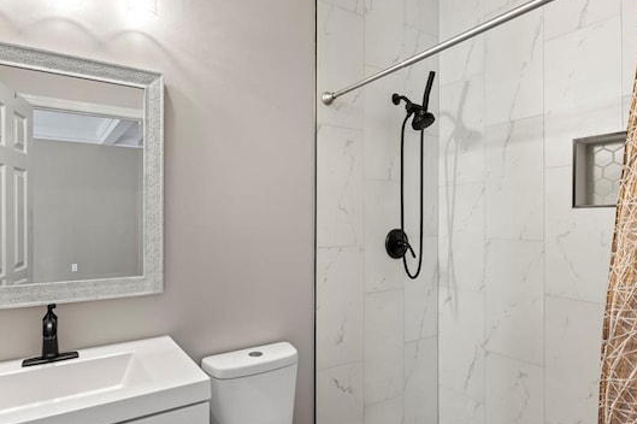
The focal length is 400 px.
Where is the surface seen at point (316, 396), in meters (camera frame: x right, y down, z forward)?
(-0.01, 0.88, 1.87)

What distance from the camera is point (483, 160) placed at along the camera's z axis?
85.2 inches

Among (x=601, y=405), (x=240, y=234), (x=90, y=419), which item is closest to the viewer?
(x=90, y=419)

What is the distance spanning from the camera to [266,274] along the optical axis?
1.74 metres

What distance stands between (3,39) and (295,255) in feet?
4.31

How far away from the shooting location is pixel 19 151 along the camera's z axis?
49.5 inches

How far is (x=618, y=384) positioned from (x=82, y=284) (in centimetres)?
164

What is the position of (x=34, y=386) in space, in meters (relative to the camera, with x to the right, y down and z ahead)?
(-0.88, 0.54, 1.17)

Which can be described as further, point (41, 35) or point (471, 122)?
point (471, 122)

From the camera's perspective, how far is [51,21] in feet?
4.25

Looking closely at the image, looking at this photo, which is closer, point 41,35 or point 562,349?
point 41,35

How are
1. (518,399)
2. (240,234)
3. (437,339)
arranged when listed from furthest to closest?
1. (437,339)
2. (518,399)
3. (240,234)

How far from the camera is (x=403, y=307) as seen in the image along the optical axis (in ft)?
7.16

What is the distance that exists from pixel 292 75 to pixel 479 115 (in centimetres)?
106

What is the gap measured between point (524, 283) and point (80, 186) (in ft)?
6.49

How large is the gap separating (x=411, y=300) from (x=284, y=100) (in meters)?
1.27

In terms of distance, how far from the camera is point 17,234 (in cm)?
125

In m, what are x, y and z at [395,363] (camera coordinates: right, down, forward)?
(0.41, 0.81, 2.14)

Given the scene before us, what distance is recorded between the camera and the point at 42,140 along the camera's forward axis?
129 centimetres

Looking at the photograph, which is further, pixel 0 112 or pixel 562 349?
pixel 562 349

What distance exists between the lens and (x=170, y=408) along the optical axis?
1062 millimetres

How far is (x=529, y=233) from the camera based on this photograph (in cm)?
196

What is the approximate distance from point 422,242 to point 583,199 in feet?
2.51
